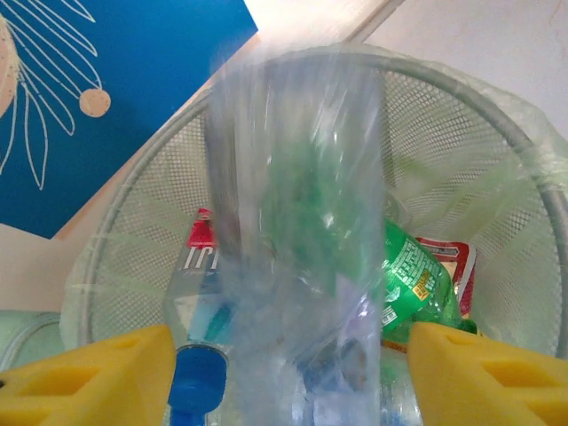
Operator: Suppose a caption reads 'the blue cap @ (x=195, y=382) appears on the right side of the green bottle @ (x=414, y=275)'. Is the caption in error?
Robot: yes
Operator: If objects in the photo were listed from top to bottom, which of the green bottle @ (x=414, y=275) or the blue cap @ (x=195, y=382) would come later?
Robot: the blue cap
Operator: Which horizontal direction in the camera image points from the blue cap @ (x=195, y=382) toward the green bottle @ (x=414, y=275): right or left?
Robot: right
